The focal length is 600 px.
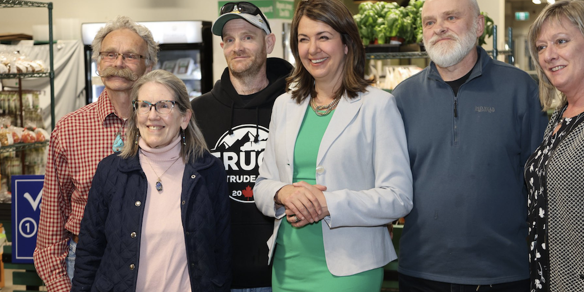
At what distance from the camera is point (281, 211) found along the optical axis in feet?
6.69

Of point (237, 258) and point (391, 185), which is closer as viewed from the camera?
point (391, 185)

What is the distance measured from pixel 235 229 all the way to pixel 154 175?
0.43 m

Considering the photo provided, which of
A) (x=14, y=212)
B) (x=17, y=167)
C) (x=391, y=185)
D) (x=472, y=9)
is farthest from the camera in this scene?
(x=17, y=167)

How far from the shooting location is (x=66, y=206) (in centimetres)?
242

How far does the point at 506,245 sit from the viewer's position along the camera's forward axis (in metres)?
2.14

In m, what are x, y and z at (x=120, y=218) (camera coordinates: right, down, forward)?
(-0.58, 0.24, 2.04)

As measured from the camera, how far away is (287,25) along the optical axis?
7594 millimetres

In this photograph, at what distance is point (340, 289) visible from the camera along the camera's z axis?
1.94 metres

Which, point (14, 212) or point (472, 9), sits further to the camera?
point (14, 212)

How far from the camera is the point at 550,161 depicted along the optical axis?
1.90 m

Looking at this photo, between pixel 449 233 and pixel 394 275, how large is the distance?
4.73ft

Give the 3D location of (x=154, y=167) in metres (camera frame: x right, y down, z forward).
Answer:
(-0.49, 0.08, 2.13)

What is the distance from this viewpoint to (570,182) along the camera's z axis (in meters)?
1.82

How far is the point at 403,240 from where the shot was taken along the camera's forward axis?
7.49ft

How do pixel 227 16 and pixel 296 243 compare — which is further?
pixel 227 16

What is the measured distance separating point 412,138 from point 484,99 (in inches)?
11.7

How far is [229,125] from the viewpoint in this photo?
7.91 ft

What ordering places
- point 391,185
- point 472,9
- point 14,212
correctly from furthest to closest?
point 14,212
point 472,9
point 391,185

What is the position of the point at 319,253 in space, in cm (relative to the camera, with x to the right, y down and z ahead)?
(9, 36, 200)

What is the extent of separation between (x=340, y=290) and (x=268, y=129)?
2.39ft

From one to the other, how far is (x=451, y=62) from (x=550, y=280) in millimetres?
846

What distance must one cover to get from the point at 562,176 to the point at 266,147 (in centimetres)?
103
